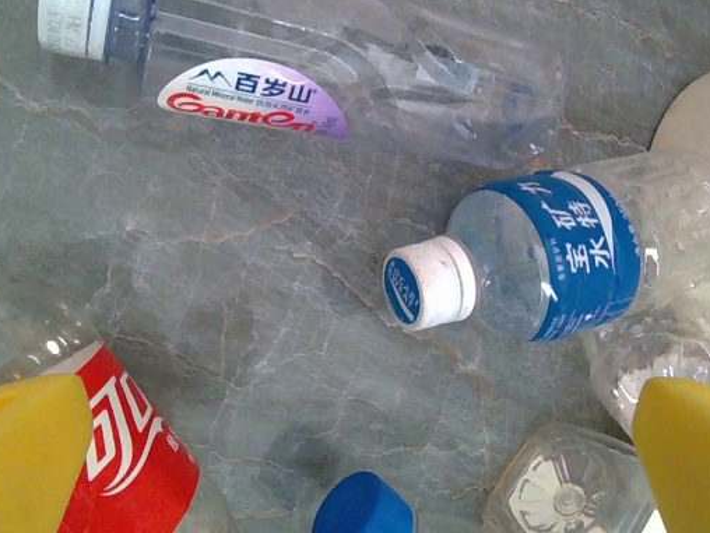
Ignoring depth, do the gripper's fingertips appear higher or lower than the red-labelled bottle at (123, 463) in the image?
Higher.
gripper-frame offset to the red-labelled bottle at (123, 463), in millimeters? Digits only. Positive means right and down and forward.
(-56, 42, 20)
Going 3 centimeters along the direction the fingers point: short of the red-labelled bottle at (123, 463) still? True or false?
False.
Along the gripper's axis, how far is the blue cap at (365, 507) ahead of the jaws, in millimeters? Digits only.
43
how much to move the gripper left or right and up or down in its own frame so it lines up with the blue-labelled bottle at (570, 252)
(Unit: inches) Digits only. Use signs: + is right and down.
(2.9, 1.1)
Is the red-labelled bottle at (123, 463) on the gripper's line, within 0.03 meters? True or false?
False.
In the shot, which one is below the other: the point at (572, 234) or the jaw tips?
The jaw tips.
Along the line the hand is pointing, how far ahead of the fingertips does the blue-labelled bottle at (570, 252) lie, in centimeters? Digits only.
9.5
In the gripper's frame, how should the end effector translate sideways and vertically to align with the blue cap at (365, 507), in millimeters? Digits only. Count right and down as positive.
(2, 89)
